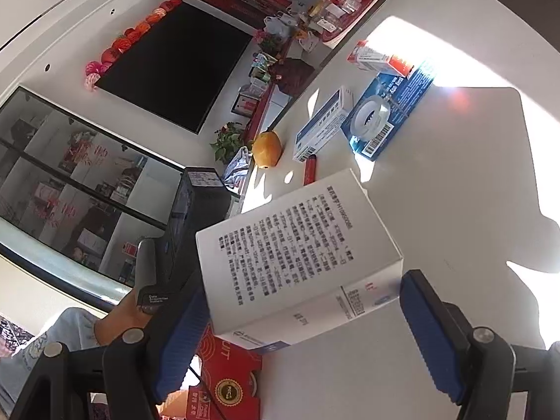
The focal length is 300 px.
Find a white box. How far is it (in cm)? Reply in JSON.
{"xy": [291, 268], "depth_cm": 10.0}
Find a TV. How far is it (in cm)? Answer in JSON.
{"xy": [173, 74], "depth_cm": 249.8}
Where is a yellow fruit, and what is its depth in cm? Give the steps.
Location: (266, 148)
Edge pixels: (261, 133), (272, 166)
Apparent span = √((272 - 261)² + (166 - 133)²) = 35 px
Real span ≈ 7.3 cm
Distance = focal length · real span / apparent span = 300 · 7.3 / 35 = 62.6 cm
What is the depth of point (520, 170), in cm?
16.9
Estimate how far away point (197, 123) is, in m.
2.454
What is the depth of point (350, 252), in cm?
10.0
